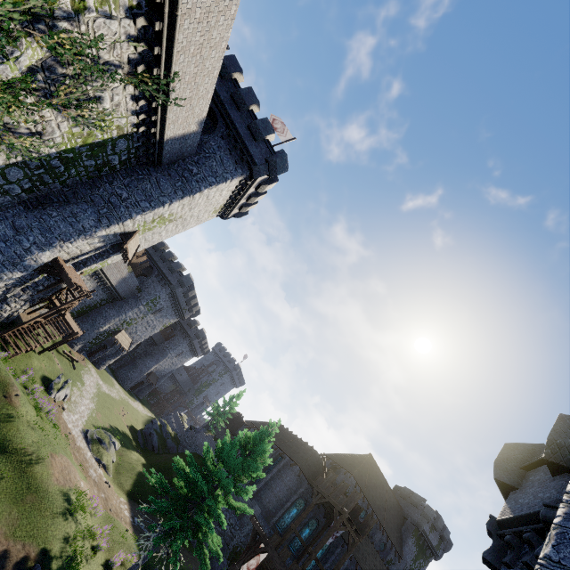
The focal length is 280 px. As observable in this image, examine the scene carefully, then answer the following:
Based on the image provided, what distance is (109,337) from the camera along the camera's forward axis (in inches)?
1582

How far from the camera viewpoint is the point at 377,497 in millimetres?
41500

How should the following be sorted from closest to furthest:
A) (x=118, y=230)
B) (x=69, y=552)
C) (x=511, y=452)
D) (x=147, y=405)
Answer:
(x=511, y=452)
(x=69, y=552)
(x=118, y=230)
(x=147, y=405)

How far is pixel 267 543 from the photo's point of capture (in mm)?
14789

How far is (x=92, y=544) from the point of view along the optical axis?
1504cm

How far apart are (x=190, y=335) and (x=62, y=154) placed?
4807 centimetres

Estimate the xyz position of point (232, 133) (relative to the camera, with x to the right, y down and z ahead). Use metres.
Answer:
(-3.97, -11.38, 21.36)

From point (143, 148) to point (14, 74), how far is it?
26.9 ft

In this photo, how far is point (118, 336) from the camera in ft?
133

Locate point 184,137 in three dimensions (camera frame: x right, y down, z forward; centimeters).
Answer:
(-611, -899, 1738)

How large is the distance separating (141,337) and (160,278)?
1109 cm

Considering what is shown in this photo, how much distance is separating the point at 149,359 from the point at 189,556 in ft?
125

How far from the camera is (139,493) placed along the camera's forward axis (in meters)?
25.2

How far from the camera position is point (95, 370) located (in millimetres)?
40656

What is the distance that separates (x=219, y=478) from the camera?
1549 centimetres

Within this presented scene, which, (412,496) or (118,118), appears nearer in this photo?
(118,118)

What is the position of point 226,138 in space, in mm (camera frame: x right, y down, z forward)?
(-4378, -10996, 21391)

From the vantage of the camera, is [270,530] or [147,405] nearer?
[270,530]

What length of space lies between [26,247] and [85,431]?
18.2 m

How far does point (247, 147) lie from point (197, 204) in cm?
581

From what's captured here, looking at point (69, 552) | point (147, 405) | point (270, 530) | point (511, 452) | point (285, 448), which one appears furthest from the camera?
point (147, 405)

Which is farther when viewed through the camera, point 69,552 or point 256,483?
point 256,483

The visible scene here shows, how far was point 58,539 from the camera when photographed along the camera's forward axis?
1264cm
